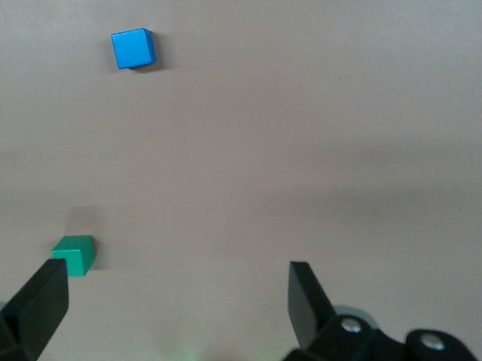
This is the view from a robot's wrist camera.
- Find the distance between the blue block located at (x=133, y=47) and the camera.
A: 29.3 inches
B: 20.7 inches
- B: 20.7 inches
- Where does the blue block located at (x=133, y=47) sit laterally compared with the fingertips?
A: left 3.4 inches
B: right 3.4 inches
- A: left 3.4 inches
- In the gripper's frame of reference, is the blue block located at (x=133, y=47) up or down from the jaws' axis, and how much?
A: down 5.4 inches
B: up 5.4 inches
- B: up 5.4 inches
